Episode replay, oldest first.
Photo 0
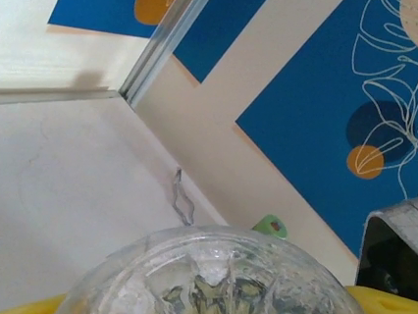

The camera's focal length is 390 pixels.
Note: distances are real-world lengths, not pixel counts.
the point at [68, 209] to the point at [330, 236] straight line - 47.2 cm
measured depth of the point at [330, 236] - 72.4 cm
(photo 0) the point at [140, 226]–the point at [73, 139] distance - 19.2 cm
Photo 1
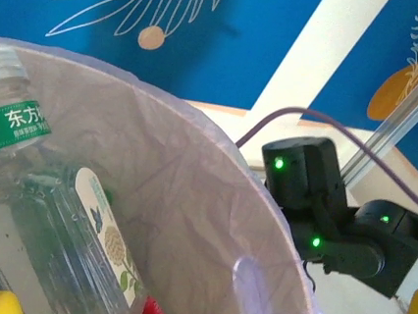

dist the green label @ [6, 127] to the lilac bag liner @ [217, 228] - 13.4 cm
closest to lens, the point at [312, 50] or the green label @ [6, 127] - the green label @ [6, 127]
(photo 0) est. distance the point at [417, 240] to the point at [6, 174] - 54.1 cm
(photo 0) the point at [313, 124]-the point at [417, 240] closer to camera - the point at [417, 240]
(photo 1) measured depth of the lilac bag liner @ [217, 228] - 24.6 cm
